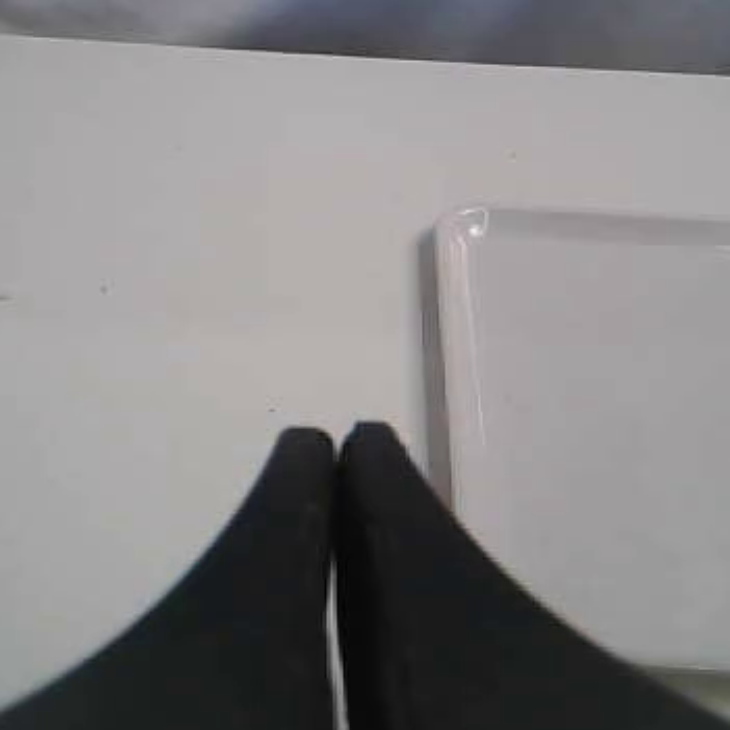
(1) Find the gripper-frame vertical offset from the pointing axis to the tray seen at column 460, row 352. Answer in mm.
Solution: The gripper should go 111 mm down.
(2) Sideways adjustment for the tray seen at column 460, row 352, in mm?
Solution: Approximately 53 mm to the right.
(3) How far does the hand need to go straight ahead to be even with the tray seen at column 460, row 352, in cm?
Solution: Looks like 28.4 cm.
